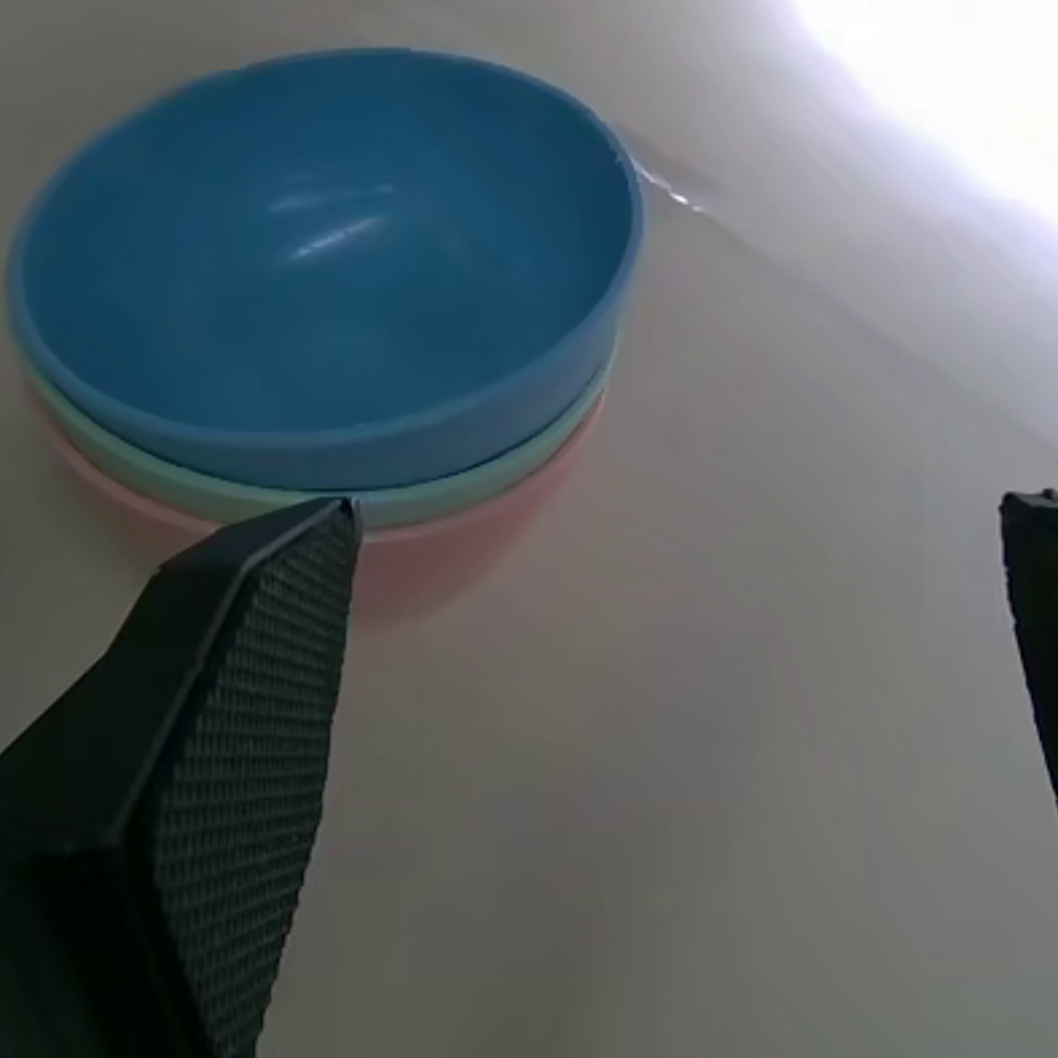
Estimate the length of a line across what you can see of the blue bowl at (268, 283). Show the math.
Real span ≈ 13.1 cm
Edges: (9, 267), (620, 307)
Span in pixels = √((620 − 9)² + (307 − 267)²) = 612 px
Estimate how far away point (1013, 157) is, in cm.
58.8
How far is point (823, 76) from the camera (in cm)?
57.6
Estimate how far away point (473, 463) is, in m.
0.229
